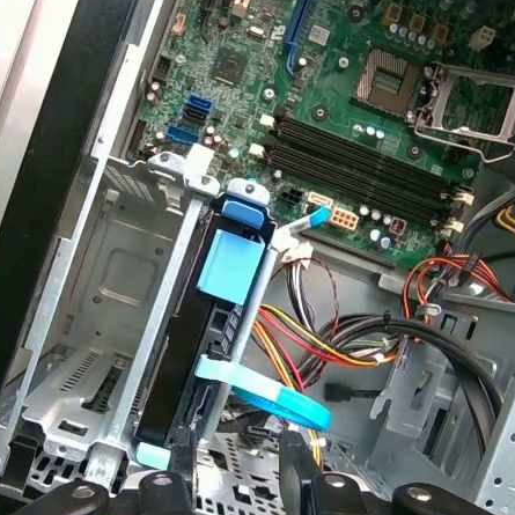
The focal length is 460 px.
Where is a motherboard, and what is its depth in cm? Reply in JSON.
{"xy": [308, 86], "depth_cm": 32.4}
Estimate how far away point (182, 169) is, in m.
0.181
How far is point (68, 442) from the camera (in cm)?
18.5
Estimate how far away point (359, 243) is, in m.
0.332
